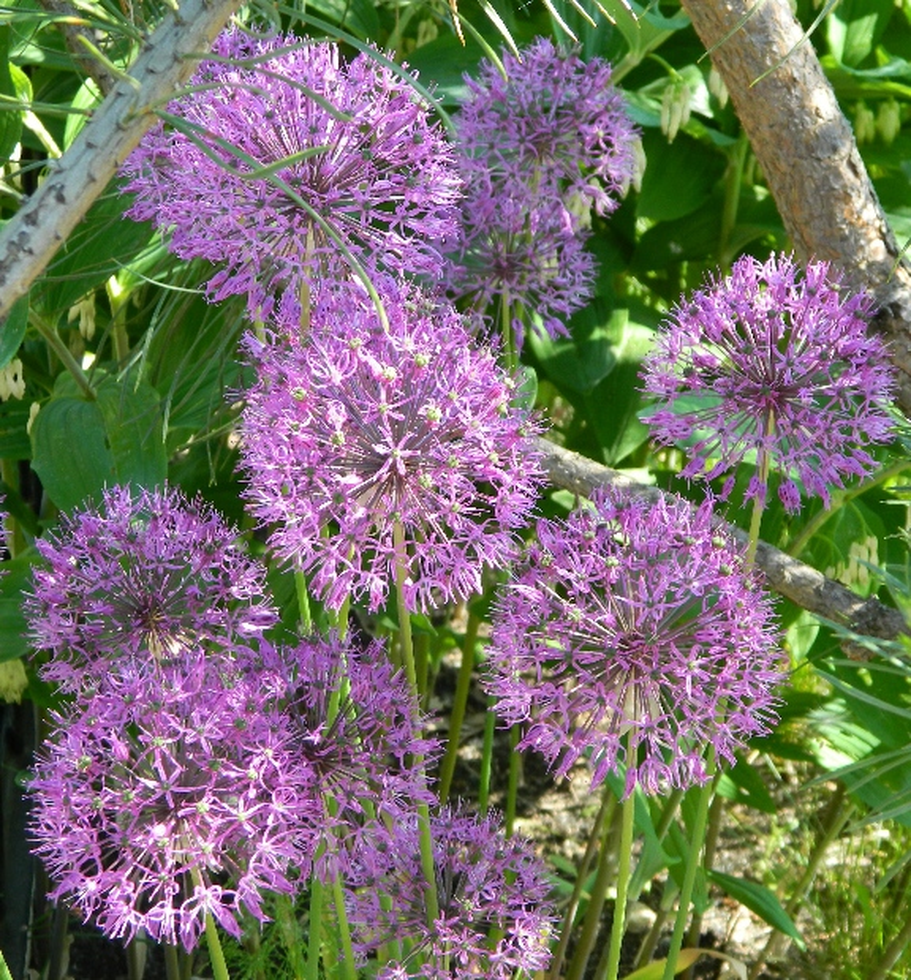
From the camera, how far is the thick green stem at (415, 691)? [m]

0.569 m

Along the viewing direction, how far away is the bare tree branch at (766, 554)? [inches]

25.9 in

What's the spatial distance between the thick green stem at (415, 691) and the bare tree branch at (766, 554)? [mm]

153 mm

